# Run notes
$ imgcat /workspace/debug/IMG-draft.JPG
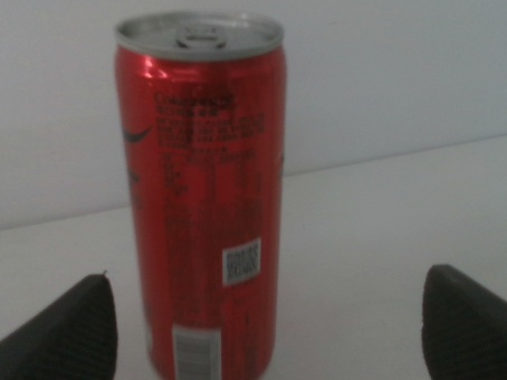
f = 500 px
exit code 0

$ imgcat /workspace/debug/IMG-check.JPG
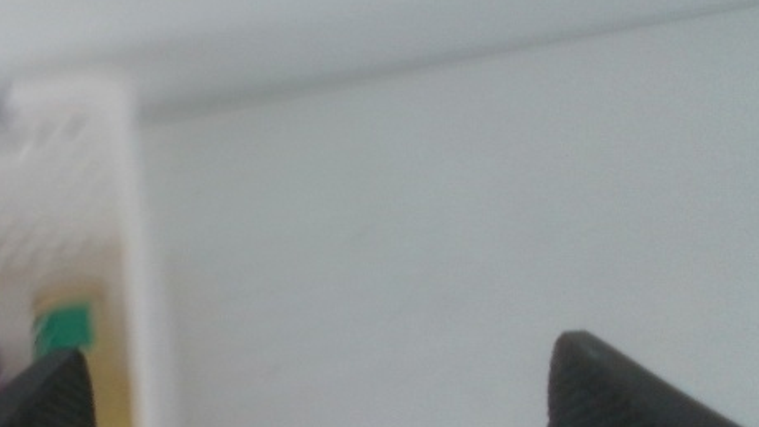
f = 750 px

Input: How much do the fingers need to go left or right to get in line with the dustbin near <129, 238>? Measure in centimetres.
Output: left 8
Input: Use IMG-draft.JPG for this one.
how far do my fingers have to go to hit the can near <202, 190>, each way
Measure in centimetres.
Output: left 2, up 1, forward 5
